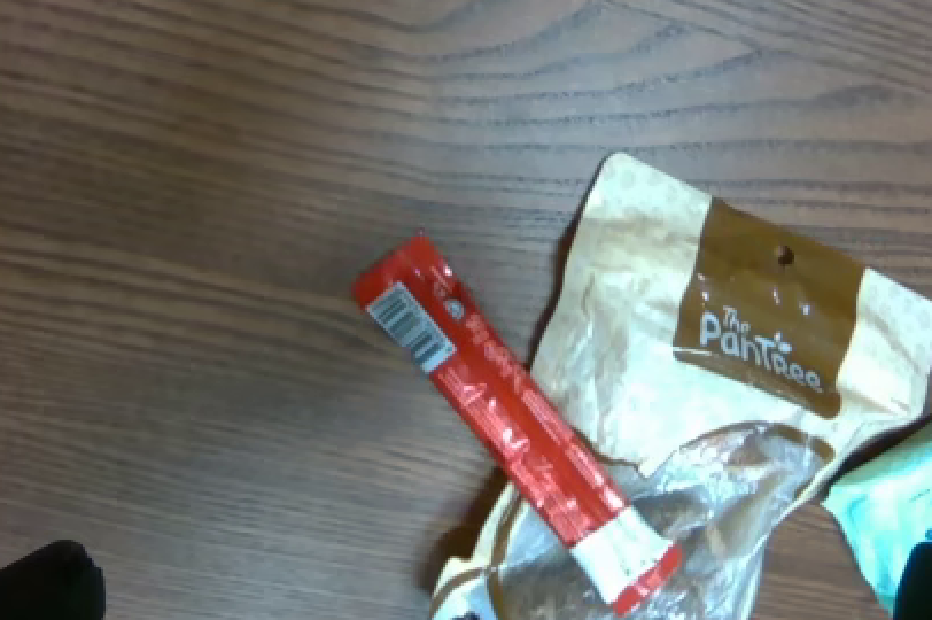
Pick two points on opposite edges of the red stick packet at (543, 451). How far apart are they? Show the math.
Real size ≈ 15.5 cm
Endpoints: (384, 260), (655, 586)
Size in pixels = √((655 − 384)² + (586 − 260)²) = 424 px
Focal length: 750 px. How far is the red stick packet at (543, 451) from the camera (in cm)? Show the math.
Distance from the camera = focal length × real size ÷ size in pixels = 750 × 15.5 ÷ 424 = 27.4 cm
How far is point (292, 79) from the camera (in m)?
0.249
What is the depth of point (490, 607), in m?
0.282
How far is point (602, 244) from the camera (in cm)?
26.2
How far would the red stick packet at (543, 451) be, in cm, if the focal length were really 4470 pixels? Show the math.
Distance from the camera = focal length × real size ÷ size in pixels = 4470 × 15.5 ÷ 424 = 163.4 cm
